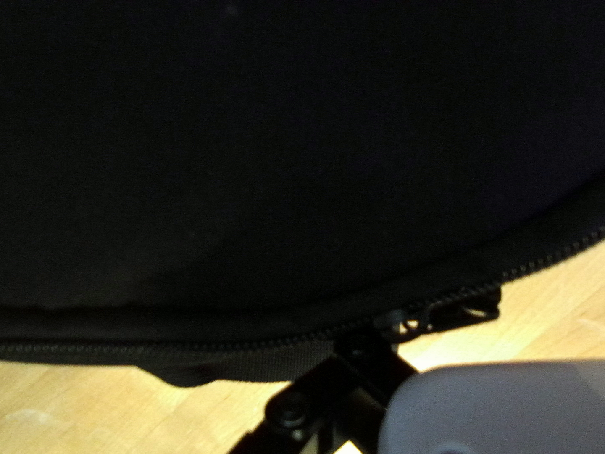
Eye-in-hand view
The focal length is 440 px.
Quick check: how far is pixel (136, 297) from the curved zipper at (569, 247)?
9.7 cm
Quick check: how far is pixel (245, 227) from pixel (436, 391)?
5.4 cm
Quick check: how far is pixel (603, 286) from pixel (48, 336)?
20.1 cm
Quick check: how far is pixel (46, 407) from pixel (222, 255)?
18.2 cm
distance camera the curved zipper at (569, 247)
8.7 cm
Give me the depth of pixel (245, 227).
10.1 cm
